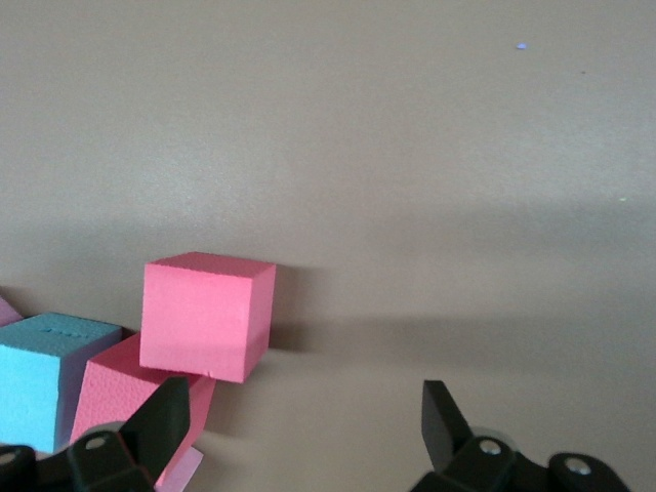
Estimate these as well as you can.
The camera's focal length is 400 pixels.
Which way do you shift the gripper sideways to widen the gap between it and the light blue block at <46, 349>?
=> right
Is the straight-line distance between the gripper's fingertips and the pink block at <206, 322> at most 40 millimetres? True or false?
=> false
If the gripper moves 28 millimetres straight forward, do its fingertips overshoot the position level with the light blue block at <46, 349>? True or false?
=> false
